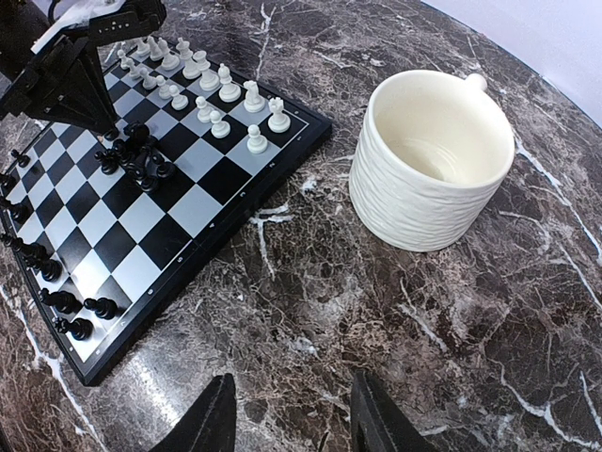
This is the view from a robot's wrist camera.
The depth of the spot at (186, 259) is 8.5 inches.
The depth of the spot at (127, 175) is 9.8 inches.
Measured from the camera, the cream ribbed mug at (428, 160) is 8.6 inches away.
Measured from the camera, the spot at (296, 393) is 7.6 inches away.
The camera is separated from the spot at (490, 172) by 6.8 inches.
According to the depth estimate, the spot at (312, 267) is 8.8 inches from the camera.
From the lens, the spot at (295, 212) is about 9.5 inches away.
